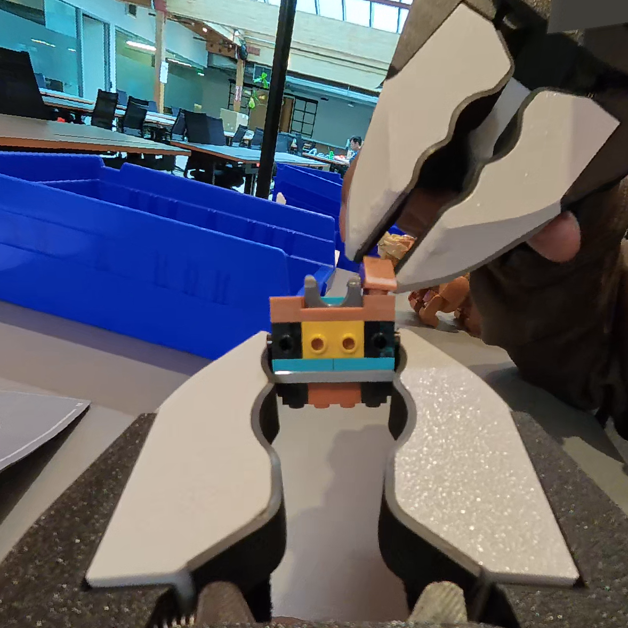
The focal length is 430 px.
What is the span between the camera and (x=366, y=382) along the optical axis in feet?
0.377

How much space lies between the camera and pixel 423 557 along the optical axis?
2.50 inches

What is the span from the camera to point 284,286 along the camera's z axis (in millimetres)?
302

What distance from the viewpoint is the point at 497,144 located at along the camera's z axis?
5.90 inches

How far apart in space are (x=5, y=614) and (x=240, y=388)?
56 millimetres

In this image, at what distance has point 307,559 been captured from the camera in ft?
0.617

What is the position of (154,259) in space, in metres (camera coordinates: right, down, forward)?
(-0.112, -0.035, 0.318)

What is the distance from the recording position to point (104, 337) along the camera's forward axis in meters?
0.346

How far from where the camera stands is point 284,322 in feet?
0.367

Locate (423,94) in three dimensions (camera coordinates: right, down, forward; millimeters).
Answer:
(33, -64, 137)

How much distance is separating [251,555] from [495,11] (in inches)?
6.94

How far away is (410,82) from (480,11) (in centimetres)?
4.0

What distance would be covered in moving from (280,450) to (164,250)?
0.162 meters

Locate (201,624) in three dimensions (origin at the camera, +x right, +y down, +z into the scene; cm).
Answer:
(-1.5, 4.1, 5.2)

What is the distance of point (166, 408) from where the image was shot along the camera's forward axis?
94mm

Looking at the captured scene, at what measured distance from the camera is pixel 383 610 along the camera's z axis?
17.0 centimetres
